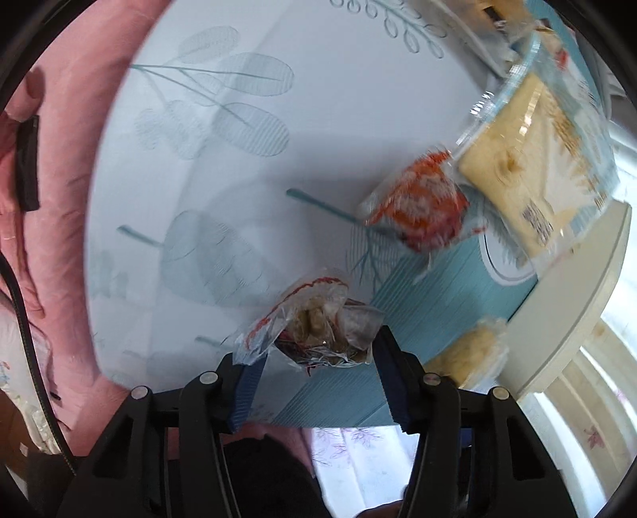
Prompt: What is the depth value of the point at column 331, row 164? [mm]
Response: 113mm

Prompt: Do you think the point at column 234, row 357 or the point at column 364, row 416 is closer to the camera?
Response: the point at column 234, row 357

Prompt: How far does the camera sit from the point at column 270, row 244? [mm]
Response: 128mm

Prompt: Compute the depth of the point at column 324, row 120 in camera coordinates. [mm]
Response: 102mm

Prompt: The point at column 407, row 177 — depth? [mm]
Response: 97mm

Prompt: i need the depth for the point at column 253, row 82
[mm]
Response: 87mm

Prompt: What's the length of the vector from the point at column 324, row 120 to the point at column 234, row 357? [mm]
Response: 113mm

